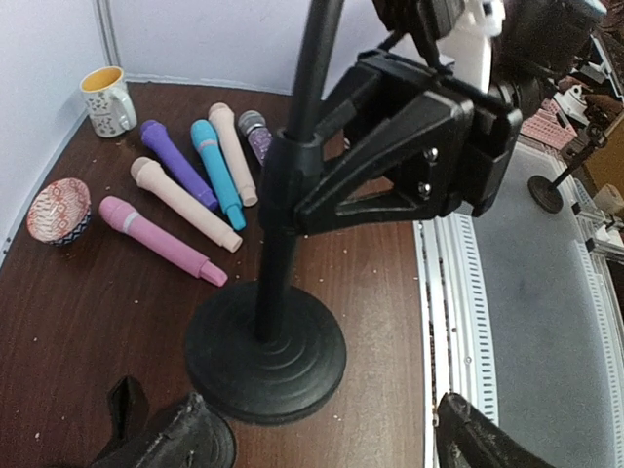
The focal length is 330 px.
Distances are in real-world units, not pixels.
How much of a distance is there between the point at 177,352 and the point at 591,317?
0.779m

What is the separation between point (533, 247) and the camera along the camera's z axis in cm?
59.1

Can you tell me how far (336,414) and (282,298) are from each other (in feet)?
0.909

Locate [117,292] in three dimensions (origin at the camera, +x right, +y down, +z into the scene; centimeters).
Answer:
(-29.0, 7.0, 40.4)

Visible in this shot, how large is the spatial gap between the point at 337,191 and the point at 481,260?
1.653ft

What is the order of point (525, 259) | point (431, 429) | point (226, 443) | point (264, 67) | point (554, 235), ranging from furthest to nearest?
point (264, 67) > point (554, 235) > point (525, 259) > point (226, 443) > point (431, 429)

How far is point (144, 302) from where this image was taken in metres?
0.407

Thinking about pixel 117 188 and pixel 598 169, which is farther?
pixel 598 169

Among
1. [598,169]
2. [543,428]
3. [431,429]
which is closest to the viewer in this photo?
[431,429]

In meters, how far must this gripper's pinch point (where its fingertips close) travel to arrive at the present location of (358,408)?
0.340

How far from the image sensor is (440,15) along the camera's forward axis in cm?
10.0

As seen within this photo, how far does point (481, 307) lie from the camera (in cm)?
49.5

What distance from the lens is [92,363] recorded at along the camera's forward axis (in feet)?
1.143

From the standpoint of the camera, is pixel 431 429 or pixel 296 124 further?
pixel 296 124

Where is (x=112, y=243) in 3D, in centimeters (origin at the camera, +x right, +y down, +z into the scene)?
(-32.2, -0.1, 43.9)

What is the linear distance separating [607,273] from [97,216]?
3.620ft

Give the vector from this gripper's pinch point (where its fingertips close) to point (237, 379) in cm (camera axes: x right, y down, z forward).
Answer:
(-5.2, 3.0, 9.2)

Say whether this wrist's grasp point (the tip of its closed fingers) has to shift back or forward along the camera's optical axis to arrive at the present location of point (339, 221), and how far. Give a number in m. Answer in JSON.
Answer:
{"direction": "forward", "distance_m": 0.050}

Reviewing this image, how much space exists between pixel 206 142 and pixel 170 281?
24.6cm

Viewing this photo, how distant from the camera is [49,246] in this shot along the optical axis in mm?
411

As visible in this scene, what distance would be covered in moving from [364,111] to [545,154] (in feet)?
3.055

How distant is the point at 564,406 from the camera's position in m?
0.422

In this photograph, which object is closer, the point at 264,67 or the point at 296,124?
the point at 296,124

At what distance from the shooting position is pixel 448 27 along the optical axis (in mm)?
104

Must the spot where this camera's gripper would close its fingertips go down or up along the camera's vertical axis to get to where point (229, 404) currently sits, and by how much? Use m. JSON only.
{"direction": "down", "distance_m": 0.041}

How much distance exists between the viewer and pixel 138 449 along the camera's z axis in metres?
0.057

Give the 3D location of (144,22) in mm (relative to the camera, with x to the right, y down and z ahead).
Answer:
(-411, -515, 572)
